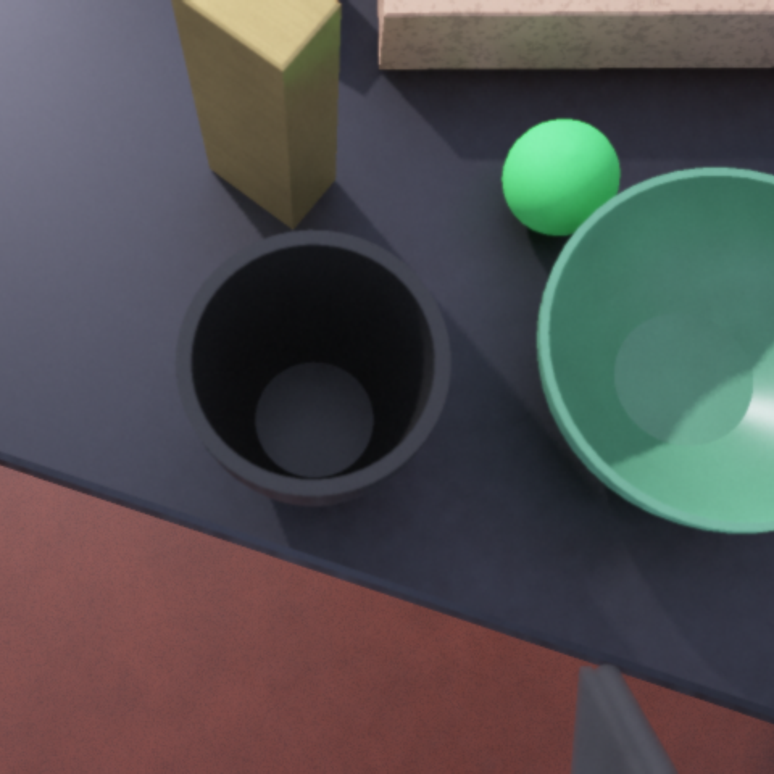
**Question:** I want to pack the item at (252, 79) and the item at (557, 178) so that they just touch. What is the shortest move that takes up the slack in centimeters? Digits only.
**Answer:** 5.0

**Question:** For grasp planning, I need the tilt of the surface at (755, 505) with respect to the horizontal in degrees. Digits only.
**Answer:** 57

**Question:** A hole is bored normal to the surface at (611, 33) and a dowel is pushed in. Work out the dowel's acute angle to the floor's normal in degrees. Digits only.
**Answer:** 90

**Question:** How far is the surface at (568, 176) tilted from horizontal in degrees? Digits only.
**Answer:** 24

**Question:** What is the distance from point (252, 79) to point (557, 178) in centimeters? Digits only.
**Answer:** 9.6

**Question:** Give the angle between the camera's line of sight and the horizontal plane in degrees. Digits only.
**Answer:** 76

